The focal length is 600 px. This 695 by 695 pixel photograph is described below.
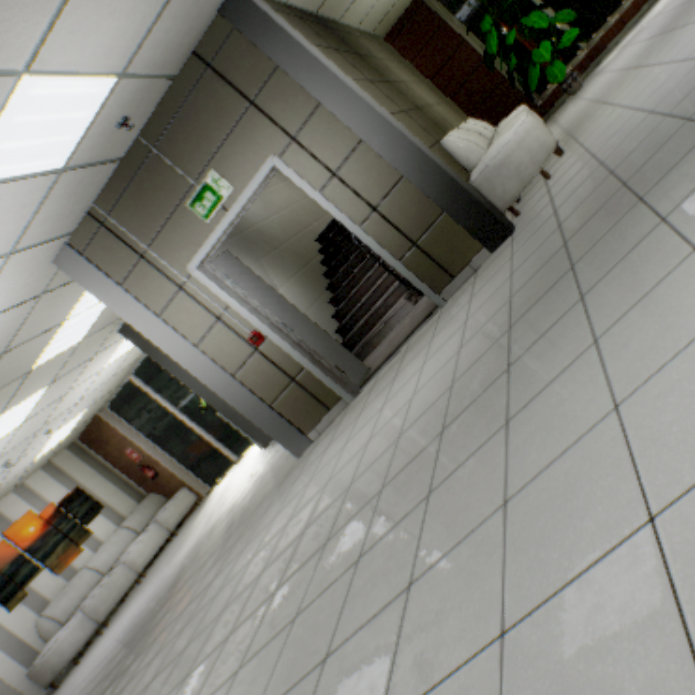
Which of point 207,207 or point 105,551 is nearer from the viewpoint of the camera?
point 207,207

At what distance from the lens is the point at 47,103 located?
4.46m

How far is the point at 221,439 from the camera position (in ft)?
50.7

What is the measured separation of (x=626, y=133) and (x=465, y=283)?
204 centimetres

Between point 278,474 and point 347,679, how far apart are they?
17.4 ft

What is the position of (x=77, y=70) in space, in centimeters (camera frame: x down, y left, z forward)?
(-201, 189, 440)

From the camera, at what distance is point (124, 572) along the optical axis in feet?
45.4

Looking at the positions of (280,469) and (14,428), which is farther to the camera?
(14,428)

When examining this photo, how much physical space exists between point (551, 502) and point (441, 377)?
218 cm

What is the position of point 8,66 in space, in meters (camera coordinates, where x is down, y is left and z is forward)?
(-1.76, 2.05, 3.85)

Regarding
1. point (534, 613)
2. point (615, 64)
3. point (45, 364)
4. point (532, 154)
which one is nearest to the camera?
point (534, 613)

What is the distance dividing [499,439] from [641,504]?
1017 mm

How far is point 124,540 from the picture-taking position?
15.0m

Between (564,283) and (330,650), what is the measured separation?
1945 mm

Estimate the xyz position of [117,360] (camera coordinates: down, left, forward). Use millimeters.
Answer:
(119, 4469, 13098)

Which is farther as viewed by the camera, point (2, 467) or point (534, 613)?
point (2, 467)

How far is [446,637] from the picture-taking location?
181 cm

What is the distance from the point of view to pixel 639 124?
155 inches

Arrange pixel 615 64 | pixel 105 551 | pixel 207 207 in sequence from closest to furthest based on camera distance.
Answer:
pixel 207 207, pixel 615 64, pixel 105 551

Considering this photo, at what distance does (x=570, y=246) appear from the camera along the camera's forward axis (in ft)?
11.1

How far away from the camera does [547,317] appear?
2870 millimetres

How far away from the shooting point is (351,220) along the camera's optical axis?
5660 mm

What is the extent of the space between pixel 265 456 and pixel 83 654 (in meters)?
5.91
